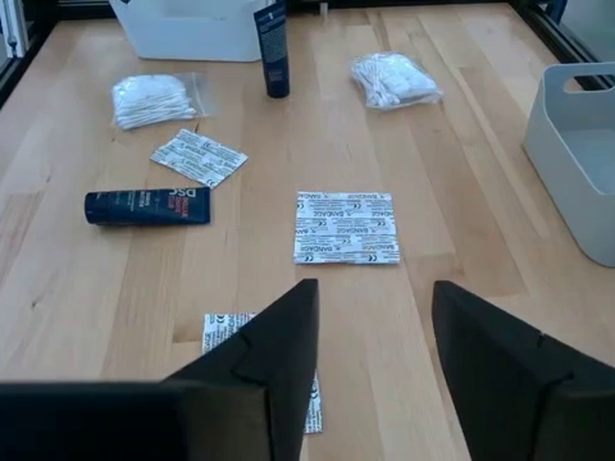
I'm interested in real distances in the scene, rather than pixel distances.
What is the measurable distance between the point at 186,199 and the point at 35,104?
0.902ft

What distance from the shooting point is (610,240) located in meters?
0.315

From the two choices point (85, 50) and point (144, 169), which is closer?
point (144, 169)

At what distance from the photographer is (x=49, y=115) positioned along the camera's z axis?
19.78 inches

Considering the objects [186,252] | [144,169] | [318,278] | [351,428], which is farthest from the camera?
[144,169]

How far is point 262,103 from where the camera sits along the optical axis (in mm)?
502

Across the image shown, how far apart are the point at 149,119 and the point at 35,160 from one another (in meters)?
0.120

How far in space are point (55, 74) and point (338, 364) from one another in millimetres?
526

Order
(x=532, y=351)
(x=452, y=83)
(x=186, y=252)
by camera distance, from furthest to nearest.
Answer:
(x=452, y=83) > (x=186, y=252) > (x=532, y=351)

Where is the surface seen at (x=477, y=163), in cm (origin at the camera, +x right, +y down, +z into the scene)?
(17.7, -7.0, 42.1)

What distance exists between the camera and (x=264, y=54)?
468 mm

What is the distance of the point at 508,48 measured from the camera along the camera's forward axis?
0.569 meters

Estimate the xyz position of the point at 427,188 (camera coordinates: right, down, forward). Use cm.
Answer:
(11.8, -4.1, 40.2)

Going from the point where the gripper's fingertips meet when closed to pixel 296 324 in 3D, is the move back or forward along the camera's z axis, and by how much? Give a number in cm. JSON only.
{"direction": "back", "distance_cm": 2.9}

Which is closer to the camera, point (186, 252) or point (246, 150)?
point (186, 252)

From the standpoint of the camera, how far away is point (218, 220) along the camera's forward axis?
0.388 metres

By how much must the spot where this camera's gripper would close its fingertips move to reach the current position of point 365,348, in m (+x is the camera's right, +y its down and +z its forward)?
(0.024, 0.069, 0.195)

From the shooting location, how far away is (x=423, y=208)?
0.386 m

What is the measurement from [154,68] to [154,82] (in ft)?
0.254

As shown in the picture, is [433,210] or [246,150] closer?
[433,210]

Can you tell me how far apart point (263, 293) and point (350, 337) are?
78 millimetres

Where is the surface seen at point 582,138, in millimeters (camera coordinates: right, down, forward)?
(304, -101, 434)

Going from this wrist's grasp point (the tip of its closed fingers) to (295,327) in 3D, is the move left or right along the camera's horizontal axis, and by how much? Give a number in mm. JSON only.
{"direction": "left", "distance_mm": 21}

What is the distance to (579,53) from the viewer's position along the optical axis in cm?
52.8

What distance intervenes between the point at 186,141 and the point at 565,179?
1.246ft

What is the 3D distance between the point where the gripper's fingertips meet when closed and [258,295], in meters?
0.238

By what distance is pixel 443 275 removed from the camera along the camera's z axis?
1.110 ft
